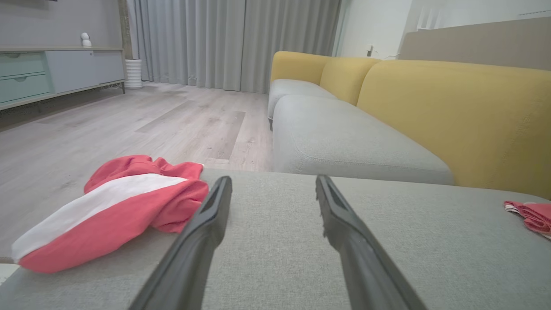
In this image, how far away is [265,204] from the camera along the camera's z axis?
0.35 meters

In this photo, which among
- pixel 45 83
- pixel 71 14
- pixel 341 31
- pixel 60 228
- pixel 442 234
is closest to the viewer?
pixel 60 228

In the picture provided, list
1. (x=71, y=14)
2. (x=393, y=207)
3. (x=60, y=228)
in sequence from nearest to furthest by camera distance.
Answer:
(x=60, y=228) → (x=393, y=207) → (x=71, y=14)

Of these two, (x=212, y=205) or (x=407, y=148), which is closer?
(x=212, y=205)

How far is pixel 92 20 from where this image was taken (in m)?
2.36

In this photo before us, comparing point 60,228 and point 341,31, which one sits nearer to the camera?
point 60,228

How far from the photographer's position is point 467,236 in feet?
1.06

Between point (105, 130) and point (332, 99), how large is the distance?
64.05 inches

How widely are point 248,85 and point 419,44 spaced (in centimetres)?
263.1

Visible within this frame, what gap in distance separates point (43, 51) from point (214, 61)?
223.7cm

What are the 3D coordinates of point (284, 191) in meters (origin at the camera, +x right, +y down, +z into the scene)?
(0.016, 0.067, 0.397)

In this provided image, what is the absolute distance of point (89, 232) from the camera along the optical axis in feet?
0.71

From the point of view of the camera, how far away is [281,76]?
2.85 m

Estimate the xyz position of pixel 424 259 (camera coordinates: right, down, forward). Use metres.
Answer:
(0.193, 0.136, 0.273)

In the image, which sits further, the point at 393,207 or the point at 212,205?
the point at 393,207

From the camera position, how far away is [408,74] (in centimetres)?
111.2

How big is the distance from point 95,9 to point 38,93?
1.52m

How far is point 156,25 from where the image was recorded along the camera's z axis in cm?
322.2

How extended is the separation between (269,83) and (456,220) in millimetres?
3596

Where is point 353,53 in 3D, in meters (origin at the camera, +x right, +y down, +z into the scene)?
(0.926, -1.200, 2.605)

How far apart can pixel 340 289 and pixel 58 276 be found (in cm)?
30.2

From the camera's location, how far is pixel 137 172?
286 mm

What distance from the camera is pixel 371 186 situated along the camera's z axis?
45.3cm
